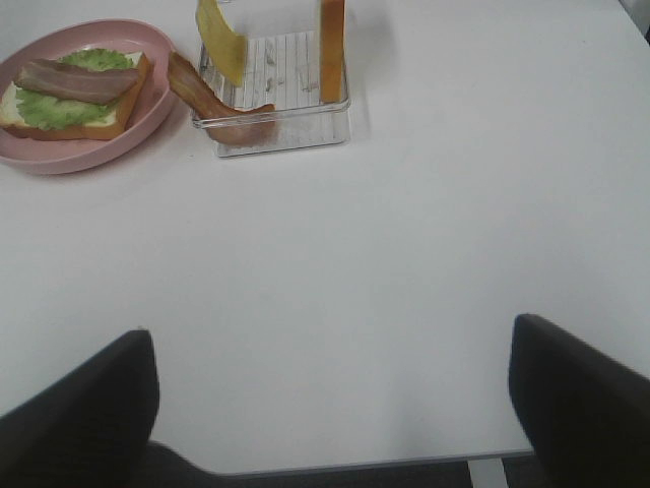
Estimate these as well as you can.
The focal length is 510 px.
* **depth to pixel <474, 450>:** 29.7 centimetres
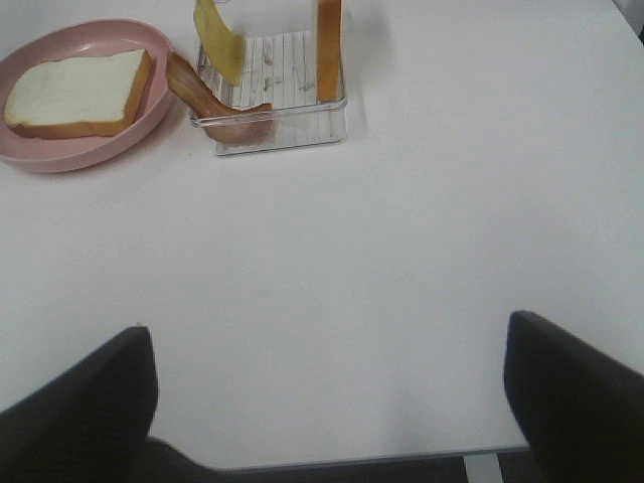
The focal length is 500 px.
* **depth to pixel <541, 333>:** 10.5 centimetres
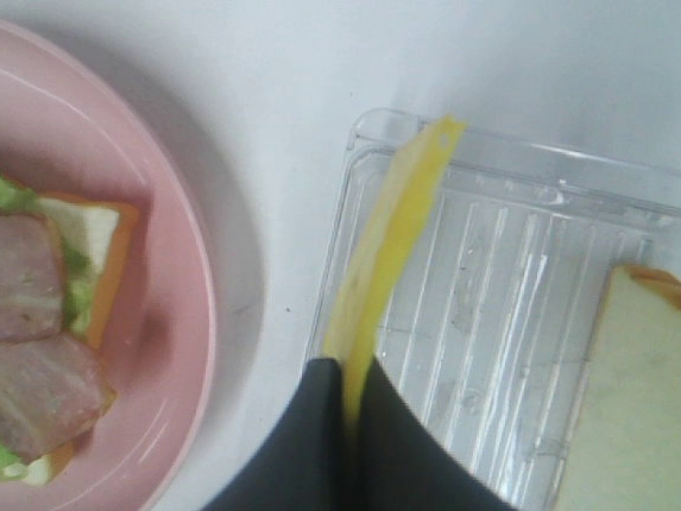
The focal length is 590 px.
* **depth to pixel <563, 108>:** 22.1 centimetres
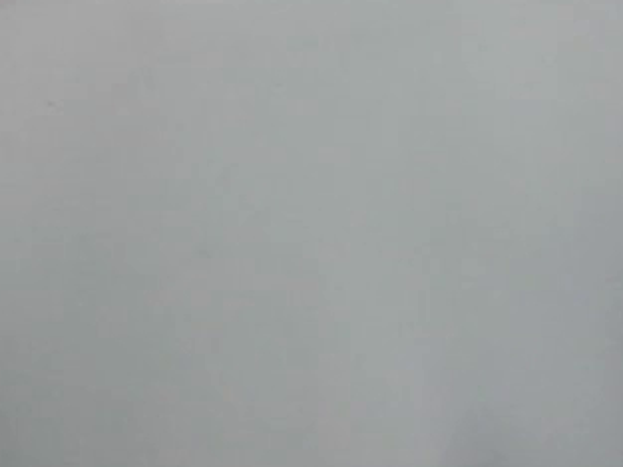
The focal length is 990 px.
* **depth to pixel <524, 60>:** 39.5 centimetres
